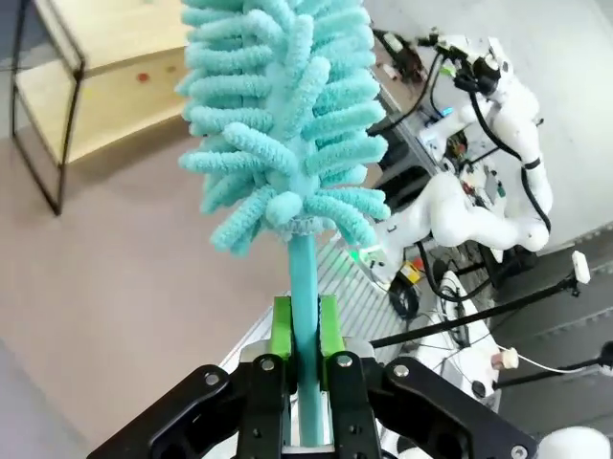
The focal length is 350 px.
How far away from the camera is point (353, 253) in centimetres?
118.9

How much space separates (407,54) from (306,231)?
278.7 cm

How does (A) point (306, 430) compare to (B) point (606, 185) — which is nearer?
(A) point (306, 430)

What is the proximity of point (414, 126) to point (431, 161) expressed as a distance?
0.248m

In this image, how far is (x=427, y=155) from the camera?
6.582 feet

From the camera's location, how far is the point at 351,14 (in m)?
0.105

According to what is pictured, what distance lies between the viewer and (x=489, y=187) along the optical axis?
2.528 m

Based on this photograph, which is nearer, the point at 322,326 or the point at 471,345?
the point at 322,326

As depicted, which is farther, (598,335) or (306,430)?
(598,335)

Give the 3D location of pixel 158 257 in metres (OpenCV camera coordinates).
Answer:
(-0.275, 0.043, 0.606)

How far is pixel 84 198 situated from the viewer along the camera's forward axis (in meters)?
0.542

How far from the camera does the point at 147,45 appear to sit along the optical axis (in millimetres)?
333

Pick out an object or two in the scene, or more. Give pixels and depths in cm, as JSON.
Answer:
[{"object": "shelves", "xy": [96, 86], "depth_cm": 45.8}, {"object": "teal fluffy duster", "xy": [283, 115], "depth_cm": 10.6}]

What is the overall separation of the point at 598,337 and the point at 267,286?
121.43 inches

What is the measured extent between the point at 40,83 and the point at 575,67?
3894 millimetres

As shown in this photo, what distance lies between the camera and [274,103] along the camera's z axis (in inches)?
4.20

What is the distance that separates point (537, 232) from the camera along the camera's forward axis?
953 mm

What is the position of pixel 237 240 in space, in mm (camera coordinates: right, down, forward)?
(-24, 2, 117)
